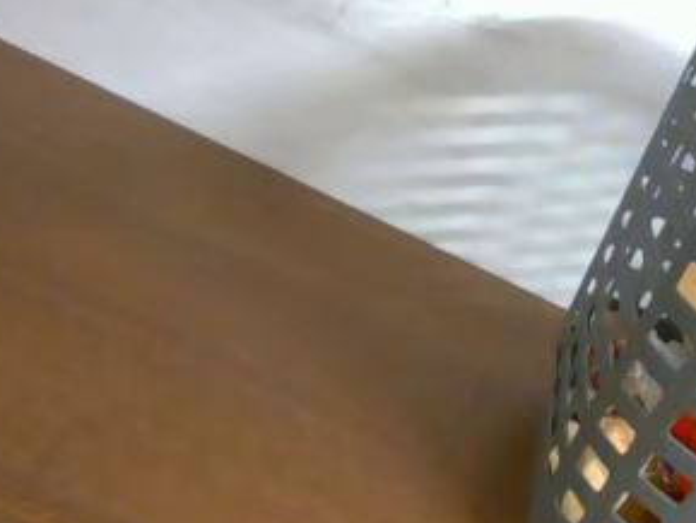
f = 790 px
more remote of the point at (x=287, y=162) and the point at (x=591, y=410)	The point at (x=287, y=162)
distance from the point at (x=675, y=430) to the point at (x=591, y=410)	4.1 cm
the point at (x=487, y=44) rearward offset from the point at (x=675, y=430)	28.0 cm
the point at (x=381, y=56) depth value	59.3 cm
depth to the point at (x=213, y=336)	42.7 cm
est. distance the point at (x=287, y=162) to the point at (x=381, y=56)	11.5 cm
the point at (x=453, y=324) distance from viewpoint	53.9 cm
